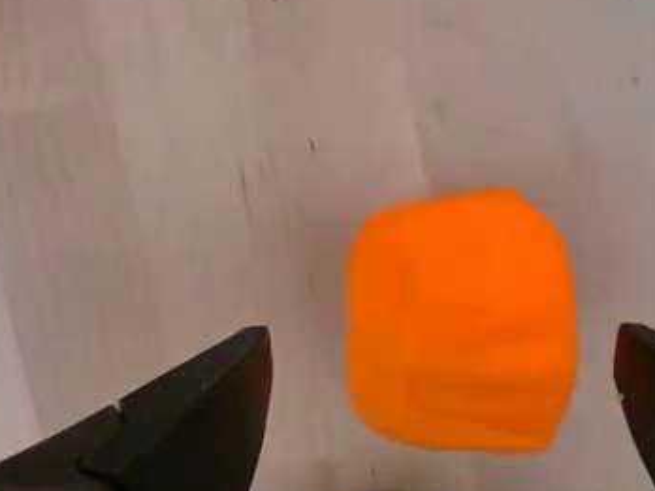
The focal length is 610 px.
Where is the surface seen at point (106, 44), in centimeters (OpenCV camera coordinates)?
(-6.8, -6.3, 19.8)

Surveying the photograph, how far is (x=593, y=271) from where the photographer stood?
0.194 meters

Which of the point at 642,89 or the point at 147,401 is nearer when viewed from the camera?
the point at 147,401

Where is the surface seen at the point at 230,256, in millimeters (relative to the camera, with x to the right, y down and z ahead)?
(-31, 4, 203)

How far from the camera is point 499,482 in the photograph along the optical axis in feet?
0.672

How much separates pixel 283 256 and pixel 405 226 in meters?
0.057

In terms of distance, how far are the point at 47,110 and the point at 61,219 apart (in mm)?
34

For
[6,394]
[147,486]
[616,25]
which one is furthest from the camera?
[6,394]

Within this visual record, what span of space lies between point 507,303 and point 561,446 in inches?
3.52

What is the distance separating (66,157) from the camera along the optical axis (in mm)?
203

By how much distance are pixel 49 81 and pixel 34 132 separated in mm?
17

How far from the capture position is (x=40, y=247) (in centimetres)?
20.7

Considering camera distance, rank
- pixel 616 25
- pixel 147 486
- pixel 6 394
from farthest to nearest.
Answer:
pixel 6 394 > pixel 616 25 > pixel 147 486

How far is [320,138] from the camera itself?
19.6cm

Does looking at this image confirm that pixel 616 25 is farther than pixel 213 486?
Yes

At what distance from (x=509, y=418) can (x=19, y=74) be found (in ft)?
0.584

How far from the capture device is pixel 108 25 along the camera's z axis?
0.646 ft

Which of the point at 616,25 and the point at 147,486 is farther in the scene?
the point at 616,25

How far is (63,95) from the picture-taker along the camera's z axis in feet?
0.658

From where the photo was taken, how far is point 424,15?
190mm

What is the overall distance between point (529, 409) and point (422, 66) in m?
0.109

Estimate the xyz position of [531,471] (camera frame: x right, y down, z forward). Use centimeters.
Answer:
(7.1, 7.8, 20.4)

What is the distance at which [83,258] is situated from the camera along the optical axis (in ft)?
0.677
